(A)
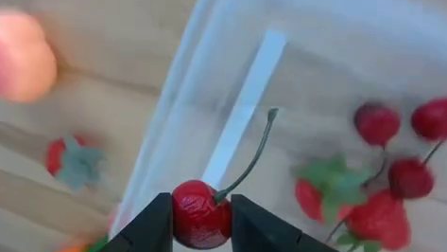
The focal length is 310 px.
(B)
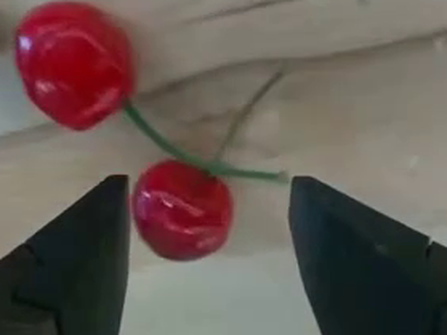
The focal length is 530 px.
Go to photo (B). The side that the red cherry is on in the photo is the left.
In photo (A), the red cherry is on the right.
